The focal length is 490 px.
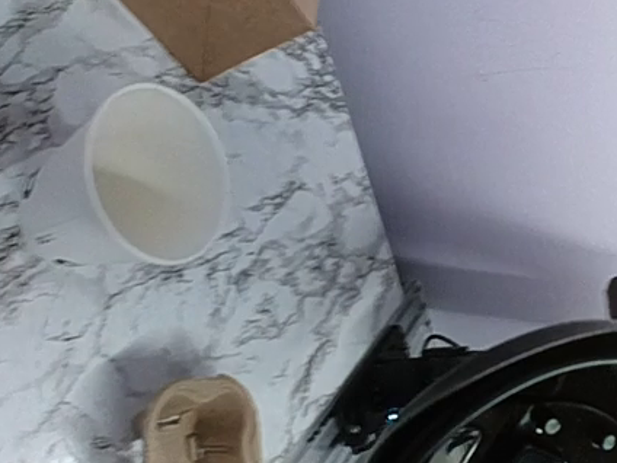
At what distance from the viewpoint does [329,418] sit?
491 mm

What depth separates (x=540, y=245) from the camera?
64.5 centimetres

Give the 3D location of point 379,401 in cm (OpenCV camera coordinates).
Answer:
(7.9, 19.6, 54.1)

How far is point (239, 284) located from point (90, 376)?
0.530 feet

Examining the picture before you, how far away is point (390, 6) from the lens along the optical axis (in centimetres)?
63.9

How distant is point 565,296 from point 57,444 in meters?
0.661

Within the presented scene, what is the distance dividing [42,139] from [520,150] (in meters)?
0.570

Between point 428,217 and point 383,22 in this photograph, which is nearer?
point 383,22

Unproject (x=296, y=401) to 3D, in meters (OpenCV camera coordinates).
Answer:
(-0.014, 0.160, 0.448)

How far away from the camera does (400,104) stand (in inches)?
26.77

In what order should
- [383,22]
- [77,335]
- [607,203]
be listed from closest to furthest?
[77,335] < [607,203] < [383,22]

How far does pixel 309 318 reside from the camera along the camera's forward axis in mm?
493

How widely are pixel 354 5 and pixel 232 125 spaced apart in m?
0.346

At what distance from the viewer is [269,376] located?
1.393ft

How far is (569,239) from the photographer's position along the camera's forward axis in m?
0.621

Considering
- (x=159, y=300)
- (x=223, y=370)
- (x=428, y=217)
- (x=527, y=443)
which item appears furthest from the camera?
(x=428, y=217)

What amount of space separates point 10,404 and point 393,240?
0.608 meters

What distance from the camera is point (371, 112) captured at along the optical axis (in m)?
0.704

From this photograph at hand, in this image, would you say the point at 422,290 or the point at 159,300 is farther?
the point at 422,290

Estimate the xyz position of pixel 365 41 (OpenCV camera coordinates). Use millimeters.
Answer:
(78, -275, 674)

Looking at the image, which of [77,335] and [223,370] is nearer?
[77,335]

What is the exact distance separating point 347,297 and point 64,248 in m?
0.374

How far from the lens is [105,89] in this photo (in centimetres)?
32.8
